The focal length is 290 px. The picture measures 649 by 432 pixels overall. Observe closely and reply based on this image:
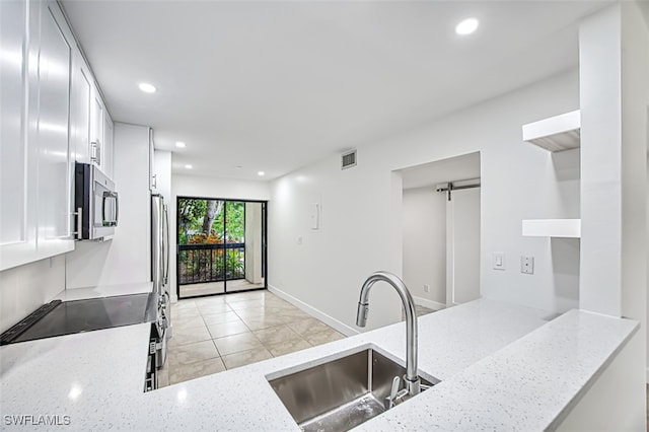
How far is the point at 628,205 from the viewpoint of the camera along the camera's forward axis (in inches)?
53.2

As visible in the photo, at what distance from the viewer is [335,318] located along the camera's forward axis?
405 centimetres

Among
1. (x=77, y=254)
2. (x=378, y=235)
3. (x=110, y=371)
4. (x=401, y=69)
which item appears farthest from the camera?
(x=378, y=235)

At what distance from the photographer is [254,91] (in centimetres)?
217

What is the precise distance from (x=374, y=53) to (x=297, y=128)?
4.74 feet

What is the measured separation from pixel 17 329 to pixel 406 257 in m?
4.96

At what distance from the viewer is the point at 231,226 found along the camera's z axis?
6.42 metres

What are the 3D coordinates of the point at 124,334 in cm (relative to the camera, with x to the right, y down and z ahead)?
(-104, 61, 150)

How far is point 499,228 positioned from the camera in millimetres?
2152

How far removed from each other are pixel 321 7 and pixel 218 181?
503 cm

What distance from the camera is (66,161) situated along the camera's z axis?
4.41 feet

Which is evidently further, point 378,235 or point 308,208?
point 308,208

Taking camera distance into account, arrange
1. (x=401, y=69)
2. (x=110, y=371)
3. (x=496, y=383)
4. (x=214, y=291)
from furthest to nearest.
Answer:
1. (x=214, y=291)
2. (x=401, y=69)
3. (x=110, y=371)
4. (x=496, y=383)

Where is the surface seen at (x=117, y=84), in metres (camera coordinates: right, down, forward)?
(-1.48, -0.93, 2.05)

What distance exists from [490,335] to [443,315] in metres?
0.28

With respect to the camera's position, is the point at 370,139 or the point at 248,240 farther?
the point at 248,240

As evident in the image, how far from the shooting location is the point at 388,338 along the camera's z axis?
1.34 m

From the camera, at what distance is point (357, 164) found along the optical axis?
367 centimetres

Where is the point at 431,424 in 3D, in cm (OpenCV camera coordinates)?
(24, 46, 64)

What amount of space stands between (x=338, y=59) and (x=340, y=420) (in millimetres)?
1861

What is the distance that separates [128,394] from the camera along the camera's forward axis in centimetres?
92

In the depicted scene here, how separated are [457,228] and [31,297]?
4.61 metres
